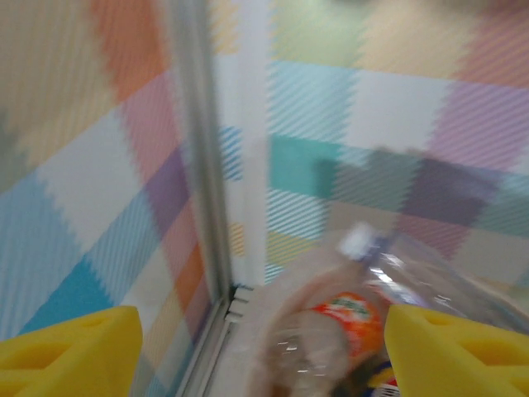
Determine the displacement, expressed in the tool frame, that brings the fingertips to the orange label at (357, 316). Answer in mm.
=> Right by 78 millimetres, down by 126 millimetres, forward by 125 millimetres
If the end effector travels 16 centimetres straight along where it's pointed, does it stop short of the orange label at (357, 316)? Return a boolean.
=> False
